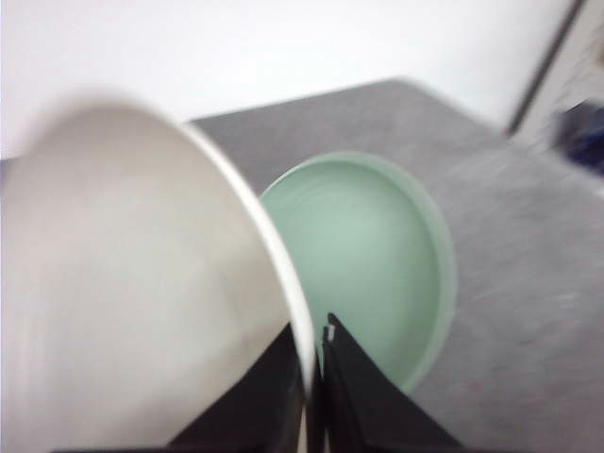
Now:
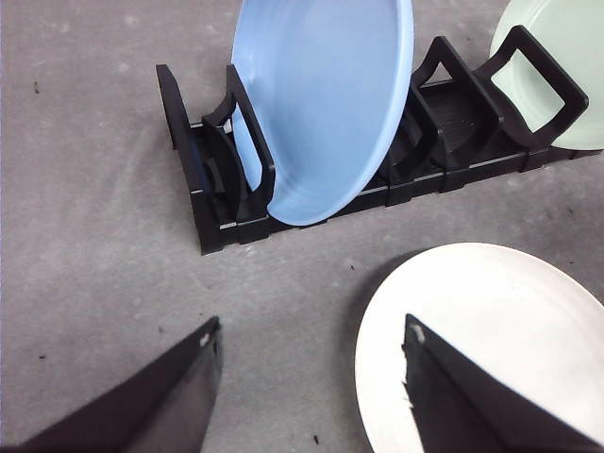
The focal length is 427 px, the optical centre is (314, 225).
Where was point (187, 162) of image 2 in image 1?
out of view
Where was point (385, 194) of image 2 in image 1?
out of view
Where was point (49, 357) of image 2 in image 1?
out of view
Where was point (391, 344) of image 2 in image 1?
out of view
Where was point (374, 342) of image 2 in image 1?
out of view
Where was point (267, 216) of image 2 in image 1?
out of view
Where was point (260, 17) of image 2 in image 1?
out of view
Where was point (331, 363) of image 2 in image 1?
out of view
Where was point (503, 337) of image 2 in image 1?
out of view
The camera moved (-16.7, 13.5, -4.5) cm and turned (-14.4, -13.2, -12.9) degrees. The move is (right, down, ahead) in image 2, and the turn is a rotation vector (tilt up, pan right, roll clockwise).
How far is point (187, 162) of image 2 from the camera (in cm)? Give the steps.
In image 1: out of view, so can't triangulate
Estimated depth ≈ 27.6 cm
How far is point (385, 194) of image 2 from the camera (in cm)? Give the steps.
In image 1: out of view, so can't triangulate
Estimated depth ≈ 36.3 cm
